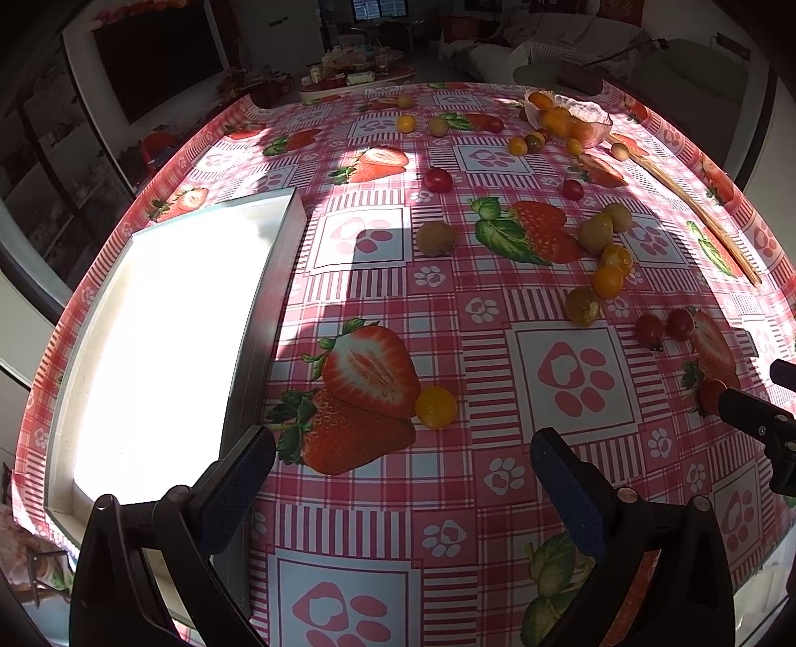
The camera is separated from the tablecloth at 497,522 by 116 millimetres.
In this image, the depth of the yellow tomato at 435,407 is roughly 133 millimetres.
Side to side, the width of the yellow tomato at 435,407 is about 20 millimetres.
As the crow flies, the tablecloth at 497,522 to the yellow tomato at 435,407 is 62 millimetres.
